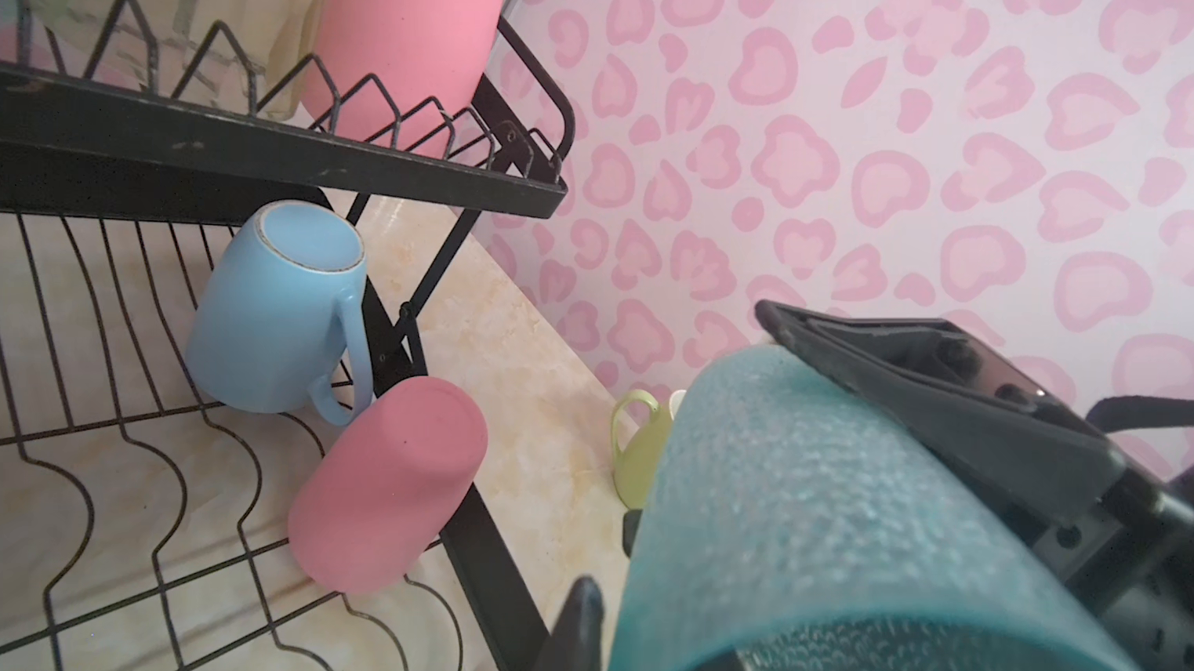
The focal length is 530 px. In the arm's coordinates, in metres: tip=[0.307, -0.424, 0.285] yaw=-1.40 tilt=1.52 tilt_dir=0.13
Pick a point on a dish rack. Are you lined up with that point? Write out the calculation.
Dish rack: pixel (119, 630)
Spot straight below the gripper: (638, 602)
Error right in the image: about -0.097 m
Error up in the image: about 0.076 m, after correcting for the viewing angle (in raw pixels, the point is below the landing spot)
Image right, in the arm's axes = (cos(yaw), sin(yaw)) = (cos(-1.40), sin(-1.40)) = (0.170, -0.985)
Image up, in the arm's axes = (-sin(yaw), cos(yaw)) = (0.985, 0.170)
Move = error right * image right + error up * image up = -0.097 * (0.170, -0.985) + 0.076 * (0.985, 0.170) = (0.058, 0.108) m
Target = tip + move = (0.307, -0.424) + (0.058, 0.108) = (0.365, -0.316) m
Length of the move = sqrt(0.058^2 + 0.108^2) = 0.123 m
Lined up (within 0.02 m)? 0.123 >= 0.02, so no
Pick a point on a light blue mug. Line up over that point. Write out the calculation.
Light blue mug: pixel (276, 330)
Spot straight below the gripper: (638, 602)
Error right in the image: about -0.117 m
Error up in the image: about 0.190 m
Image right, in the arm's axes = (cos(yaw), sin(yaw)) = (cos(-1.40), sin(-1.40)) = (0.170, -0.985)
Image up, in the arm's axes = (-sin(yaw), cos(yaw)) = (0.985, 0.170)
Move = error right * image right + error up * image up = -0.117 * (0.170, -0.985) + 0.190 * (0.985, 0.170) = (0.167, 0.148) m
Target = tip + move = (0.307, -0.424) + (0.167, 0.148) = (0.474, -0.276) m
Length of the move = sqrt(0.167^2 + 0.148^2) = 0.223 m
Lined up to begin with (within 0.02 m)? 0.223 >= 0.02, so no
